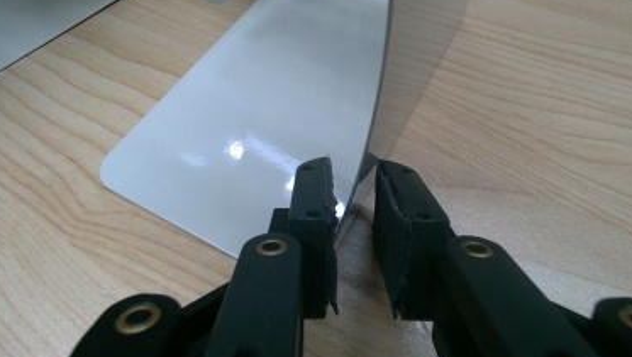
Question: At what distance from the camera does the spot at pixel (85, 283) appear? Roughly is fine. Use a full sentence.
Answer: The z-distance from the camera to the spot at pixel (85, 283) is 0.11 m.

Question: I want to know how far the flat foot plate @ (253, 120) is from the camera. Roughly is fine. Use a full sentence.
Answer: The photo places the flat foot plate @ (253, 120) at a depth of 0.14 m.

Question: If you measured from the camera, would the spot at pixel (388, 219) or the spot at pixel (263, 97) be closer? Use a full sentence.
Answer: The nearer to the camera, of the spot at pixel (388, 219) and the spot at pixel (263, 97), is the spot at pixel (388, 219).

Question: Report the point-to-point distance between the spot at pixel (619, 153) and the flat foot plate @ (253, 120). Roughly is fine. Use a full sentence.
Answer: The spot at pixel (619, 153) and the flat foot plate @ (253, 120) sit about 0.13 m from each other.

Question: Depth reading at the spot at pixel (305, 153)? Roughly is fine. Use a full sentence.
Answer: Relative to the camera, the spot at pixel (305, 153) sits at a depth of 0.13 m.

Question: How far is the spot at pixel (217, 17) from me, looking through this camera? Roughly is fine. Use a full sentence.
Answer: The depth of the spot at pixel (217, 17) is 0.17 m.

